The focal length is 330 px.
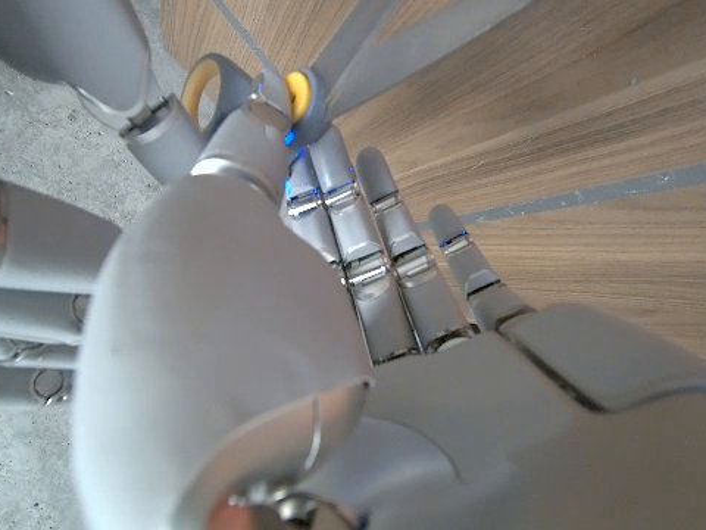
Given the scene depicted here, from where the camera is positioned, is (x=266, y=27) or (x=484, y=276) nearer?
(x=484, y=276)

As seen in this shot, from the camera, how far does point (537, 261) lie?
43.7cm

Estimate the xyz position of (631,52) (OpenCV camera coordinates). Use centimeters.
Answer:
(18.9, -13.3, 23.6)

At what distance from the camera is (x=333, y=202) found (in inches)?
5.15

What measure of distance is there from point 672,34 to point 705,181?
0.113m

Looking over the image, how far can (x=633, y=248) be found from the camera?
0.344m

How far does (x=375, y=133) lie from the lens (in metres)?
0.433

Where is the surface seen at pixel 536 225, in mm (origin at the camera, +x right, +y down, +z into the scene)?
(212, -41, 394)

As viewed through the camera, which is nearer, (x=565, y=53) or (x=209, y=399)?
(x=209, y=399)

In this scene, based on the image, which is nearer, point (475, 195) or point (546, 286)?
point (475, 195)

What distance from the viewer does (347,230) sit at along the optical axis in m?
0.127

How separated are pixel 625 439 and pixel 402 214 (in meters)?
0.098

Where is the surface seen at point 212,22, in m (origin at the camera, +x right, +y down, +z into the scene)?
(-0.199, -0.312, 0.457)

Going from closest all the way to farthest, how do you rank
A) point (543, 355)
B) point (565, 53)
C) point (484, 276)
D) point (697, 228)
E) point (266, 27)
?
point (543, 355) → point (484, 276) → point (565, 53) → point (697, 228) → point (266, 27)

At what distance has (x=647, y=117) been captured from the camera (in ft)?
0.845

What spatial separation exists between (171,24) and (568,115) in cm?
57.5

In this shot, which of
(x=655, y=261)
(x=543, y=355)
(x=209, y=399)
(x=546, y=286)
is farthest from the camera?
(x=546, y=286)

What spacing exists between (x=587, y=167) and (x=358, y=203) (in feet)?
0.926

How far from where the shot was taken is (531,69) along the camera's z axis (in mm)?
277

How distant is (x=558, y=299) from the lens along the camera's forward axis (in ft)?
1.532

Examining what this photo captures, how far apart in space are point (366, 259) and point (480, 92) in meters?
0.267

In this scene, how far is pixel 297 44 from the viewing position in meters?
0.399

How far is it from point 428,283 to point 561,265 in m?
0.379
